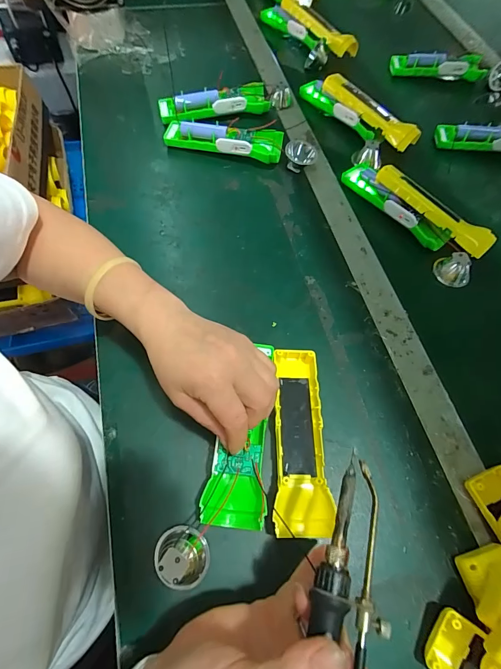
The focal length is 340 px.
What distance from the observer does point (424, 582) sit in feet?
0.914

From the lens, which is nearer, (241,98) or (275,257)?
(275,257)

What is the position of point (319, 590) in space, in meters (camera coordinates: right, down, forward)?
(0.038, 0.141, 0.188)

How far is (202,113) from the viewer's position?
503mm

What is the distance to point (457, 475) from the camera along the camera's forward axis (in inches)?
12.41

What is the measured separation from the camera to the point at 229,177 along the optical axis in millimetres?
470

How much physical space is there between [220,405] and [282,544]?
13.9 centimetres

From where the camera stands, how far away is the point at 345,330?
0.378 m

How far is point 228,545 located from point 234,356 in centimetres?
16.3

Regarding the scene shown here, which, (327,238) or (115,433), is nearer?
(115,433)

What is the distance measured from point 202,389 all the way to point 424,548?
23.6 centimetres

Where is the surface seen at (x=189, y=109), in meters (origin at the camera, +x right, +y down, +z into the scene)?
(-0.090, -0.331, 0.503)

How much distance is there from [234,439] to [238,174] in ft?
1.221

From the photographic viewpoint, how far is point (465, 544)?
11.51 inches

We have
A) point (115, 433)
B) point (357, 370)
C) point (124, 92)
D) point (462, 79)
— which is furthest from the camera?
point (462, 79)

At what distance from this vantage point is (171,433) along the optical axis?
318 millimetres

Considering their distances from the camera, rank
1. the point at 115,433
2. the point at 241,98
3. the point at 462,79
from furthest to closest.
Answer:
1. the point at 462,79
2. the point at 241,98
3. the point at 115,433

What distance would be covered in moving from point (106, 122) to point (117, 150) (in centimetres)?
6.4

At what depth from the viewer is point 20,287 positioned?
0.510m

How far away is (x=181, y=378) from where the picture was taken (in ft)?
0.813

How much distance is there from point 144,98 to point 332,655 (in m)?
0.676

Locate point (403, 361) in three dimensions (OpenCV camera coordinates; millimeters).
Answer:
(164, 29, 364)
